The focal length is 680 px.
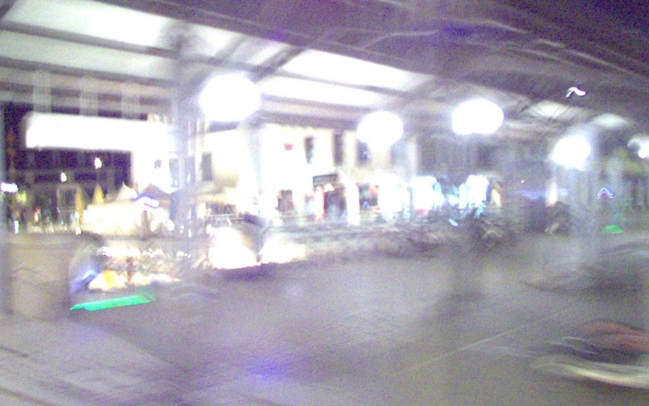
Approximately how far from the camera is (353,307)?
882 centimetres

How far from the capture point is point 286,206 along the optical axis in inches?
1889

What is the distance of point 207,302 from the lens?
908cm

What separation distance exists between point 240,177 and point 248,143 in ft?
7.60

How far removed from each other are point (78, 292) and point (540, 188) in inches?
324

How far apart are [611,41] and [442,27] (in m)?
8.59

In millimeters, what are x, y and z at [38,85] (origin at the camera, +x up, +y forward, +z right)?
(1810, 10283, -4517)

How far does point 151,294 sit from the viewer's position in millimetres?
9869

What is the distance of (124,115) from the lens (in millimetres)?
11525

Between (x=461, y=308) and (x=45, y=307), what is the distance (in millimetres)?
5274

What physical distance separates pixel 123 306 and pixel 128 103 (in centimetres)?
422

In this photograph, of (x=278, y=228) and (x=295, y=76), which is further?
(x=278, y=228)

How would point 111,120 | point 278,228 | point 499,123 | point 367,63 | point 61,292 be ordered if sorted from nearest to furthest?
point 61,292
point 111,120
point 367,63
point 499,123
point 278,228

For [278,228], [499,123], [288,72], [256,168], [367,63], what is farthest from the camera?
[256,168]

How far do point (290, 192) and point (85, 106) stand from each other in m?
37.5

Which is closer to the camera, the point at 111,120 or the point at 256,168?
the point at 111,120

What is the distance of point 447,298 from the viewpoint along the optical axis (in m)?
9.60

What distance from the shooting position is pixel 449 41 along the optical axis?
4058 millimetres

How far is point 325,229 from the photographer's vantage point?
15.4 metres

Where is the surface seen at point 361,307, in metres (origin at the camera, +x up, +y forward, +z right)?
(-1.31, 8.81, 0.46)

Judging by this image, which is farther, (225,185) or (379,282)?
(225,185)

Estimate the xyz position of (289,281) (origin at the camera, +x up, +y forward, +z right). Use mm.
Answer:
(-1278, 11292, -589)

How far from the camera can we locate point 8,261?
8.86 metres
